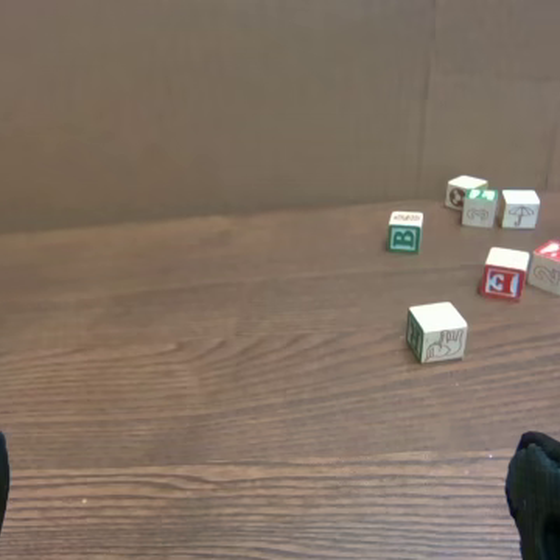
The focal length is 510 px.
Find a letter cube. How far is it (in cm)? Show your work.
Position in the image: (504, 277)
Opposite edges: (499, 297), (509, 250)
Size in pixels = √((509 - 499)² + (297 - 250)²) = 48 px
Physical size ≈ 3.9 cm
Distance from the camera = focal length · physical size / size in pixels = 510 · 3.9 / 48 = 41.4 cm
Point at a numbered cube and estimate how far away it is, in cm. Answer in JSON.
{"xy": [559, 259], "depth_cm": 39.5}
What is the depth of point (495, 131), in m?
0.56
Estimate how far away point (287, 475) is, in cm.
28.7
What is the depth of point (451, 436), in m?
0.30
